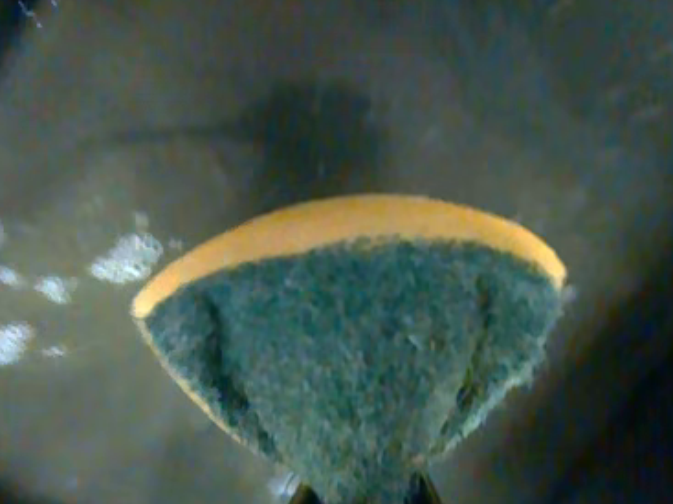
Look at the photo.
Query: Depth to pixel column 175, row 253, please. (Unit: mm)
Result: 146mm
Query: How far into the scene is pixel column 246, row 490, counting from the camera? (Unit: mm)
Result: 158mm
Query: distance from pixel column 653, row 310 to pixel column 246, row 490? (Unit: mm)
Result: 119mm
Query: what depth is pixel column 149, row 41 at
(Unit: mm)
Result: 138mm
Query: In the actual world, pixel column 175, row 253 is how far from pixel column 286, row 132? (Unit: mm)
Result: 40mm
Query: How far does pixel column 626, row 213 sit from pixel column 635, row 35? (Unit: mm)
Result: 44mm
